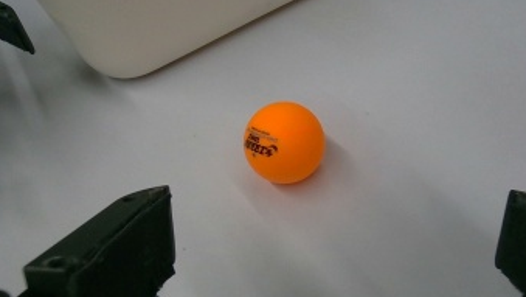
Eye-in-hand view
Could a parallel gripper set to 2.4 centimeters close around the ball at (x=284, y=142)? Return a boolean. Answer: false
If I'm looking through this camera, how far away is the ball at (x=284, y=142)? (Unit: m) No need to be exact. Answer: approximately 0.15 meters
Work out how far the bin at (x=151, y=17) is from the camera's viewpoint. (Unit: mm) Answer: approximately 213 millimeters
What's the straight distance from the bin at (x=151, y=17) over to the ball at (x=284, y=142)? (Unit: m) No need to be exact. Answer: approximately 0.14 meters
